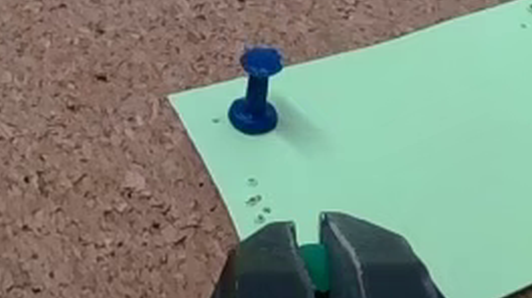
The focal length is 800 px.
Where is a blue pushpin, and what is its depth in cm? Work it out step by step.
Location: (250, 115)
Edge pixels: (251, 134), (258, 47)
Span in the image = sqrt((258 - 251)^2 + (134 - 47)^2) = 87 px
Real span ≈ 1.4 cm
Distance = focal length * real span / span in the image = 800 * 1.4 / 87 = 12.9 cm
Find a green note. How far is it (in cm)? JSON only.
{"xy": [496, 135], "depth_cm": 12.7}
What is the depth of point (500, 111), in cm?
13.0
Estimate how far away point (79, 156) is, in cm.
12.2
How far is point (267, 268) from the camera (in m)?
0.082
